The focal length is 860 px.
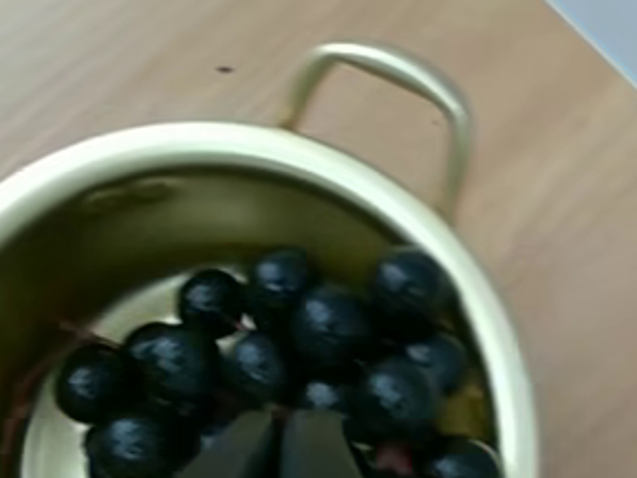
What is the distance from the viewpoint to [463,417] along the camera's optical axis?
213 mm

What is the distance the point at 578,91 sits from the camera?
31.6 cm

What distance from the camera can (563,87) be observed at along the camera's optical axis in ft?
1.039

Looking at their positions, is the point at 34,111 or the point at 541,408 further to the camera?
the point at 34,111

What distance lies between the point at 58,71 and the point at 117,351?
128mm

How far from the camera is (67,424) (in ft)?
0.888

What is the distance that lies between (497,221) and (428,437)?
114 mm

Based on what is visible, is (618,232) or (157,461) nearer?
(157,461)

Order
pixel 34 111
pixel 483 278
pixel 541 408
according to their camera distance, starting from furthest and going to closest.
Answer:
pixel 34 111 → pixel 541 408 → pixel 483 278

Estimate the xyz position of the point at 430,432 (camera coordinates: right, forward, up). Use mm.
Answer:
(27, 207, -47)

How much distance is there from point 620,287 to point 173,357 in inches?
6.25

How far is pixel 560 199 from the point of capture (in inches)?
11.93

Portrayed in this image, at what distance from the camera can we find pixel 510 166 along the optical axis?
307 millimetres

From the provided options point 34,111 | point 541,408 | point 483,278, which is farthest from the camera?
point 34,111

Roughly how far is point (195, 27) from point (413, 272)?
15.5 cm

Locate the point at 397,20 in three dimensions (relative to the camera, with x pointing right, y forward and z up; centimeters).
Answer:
(3.0, 32.3, 8.3)

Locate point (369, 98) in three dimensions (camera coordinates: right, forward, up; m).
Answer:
(0.019, 0.314, 0.052)

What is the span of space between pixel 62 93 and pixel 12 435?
0.398 ft

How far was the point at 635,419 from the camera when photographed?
0.280m

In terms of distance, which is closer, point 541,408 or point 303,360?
point 303,360

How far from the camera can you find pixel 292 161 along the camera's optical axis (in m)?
0.231

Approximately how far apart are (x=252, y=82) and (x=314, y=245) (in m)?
0.093

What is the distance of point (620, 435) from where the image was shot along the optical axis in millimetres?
278
